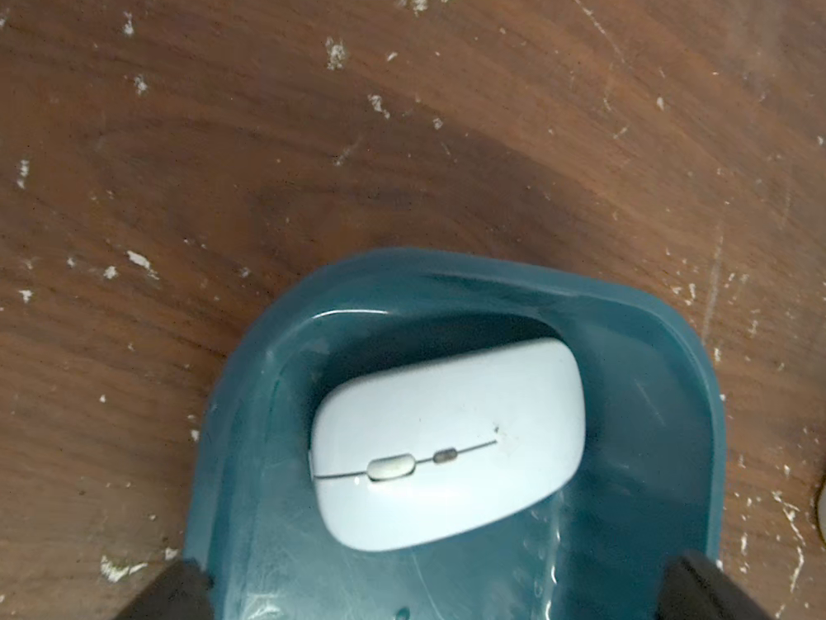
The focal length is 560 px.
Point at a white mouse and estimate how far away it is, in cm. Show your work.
Position in the image: (444, 441)
Opposite edges: (432, 361), (468, 529)
Size in pixels = sqrt((468 - 432)^2 + (529 - 361)^2) = 172 px
Real size ≈ 5.5 cm
Depth = focal length * real size / size in pixels = 560 * 5.5 / 172 = 17.9 cm
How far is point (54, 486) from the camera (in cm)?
16.4
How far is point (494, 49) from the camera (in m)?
0.223
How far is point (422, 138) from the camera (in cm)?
21.1
